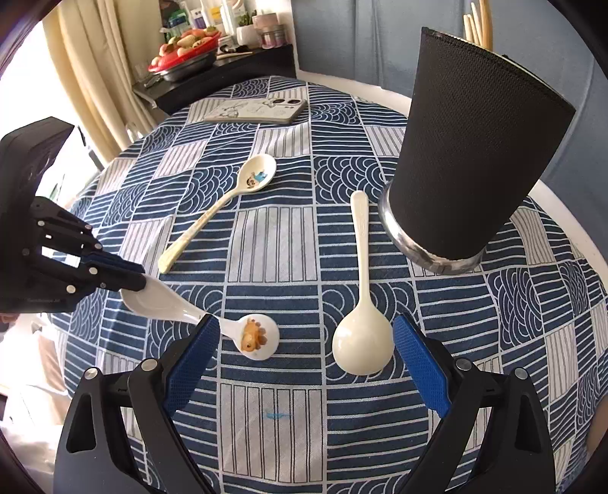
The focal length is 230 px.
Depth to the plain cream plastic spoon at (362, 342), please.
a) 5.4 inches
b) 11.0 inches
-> a) 5.4 inches
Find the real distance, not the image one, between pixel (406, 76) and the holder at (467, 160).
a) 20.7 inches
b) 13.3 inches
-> b) 13.3 inches
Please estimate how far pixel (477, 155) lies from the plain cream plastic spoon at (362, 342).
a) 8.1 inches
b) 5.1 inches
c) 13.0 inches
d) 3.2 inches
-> b) 5.1 inches
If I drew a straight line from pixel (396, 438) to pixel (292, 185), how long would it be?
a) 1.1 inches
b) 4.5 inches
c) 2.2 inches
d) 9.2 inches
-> d) 9.2 inches
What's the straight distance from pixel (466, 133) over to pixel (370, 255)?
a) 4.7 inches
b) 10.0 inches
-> a) 4.7 inches
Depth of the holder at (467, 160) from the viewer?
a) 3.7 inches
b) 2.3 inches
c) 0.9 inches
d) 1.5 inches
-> a) 3.7 inches
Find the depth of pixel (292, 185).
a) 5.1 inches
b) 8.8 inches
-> b) 8.8 inches
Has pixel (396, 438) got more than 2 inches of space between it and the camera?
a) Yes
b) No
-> a) Yes
